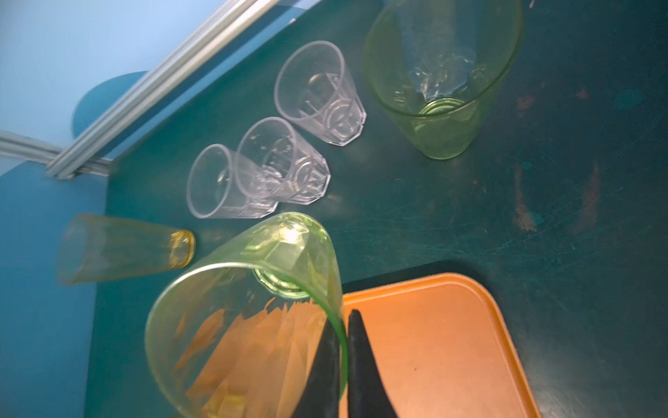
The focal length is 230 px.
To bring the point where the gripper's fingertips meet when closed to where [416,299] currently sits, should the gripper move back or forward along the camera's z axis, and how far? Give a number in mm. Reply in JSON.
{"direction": "forward", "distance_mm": 139}

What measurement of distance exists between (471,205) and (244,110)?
1.262 feet

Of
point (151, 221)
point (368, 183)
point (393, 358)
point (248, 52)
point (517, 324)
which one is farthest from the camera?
point (151, 221)

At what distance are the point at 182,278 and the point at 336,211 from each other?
0.714ft

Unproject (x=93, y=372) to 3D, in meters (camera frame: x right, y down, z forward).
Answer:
(-0.478, 0.333, 0.465)

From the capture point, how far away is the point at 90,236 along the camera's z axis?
28.8 centimetres

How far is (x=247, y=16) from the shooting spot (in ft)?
1.160

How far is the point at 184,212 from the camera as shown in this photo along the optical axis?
0.440 metres

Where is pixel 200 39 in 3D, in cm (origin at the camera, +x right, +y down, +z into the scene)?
(-21.2, -22.3, 36.8)

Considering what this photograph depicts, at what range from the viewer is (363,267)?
0.878 ft

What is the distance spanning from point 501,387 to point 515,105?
23.7cm

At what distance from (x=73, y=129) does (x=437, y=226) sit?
2.488 ft

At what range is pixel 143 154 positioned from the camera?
1.830ft

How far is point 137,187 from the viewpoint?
536 mm

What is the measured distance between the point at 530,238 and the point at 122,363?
65.2 centimetres

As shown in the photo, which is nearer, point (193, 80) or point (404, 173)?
point (404, 173)

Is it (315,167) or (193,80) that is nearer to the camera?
(315,167)

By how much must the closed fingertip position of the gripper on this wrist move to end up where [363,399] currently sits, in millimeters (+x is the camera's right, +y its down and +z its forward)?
(8, -3, -37)

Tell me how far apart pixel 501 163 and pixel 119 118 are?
2.077ft

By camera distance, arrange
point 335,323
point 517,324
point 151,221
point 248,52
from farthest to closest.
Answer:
point 151,221, point 248,52, point 517,324, point 335,323

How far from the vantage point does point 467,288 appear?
0.217 metres

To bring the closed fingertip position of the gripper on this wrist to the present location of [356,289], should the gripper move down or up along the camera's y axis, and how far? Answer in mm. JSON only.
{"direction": "down", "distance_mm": 53}

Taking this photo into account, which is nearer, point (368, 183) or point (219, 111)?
point (368, 183)

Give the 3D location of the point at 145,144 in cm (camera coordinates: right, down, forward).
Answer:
(-45.4, -10.7, 56.2)

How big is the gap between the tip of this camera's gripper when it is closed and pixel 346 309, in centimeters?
18.4

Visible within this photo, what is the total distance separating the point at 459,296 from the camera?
21.8 cm

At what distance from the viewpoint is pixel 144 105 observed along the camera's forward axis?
0.441 meters
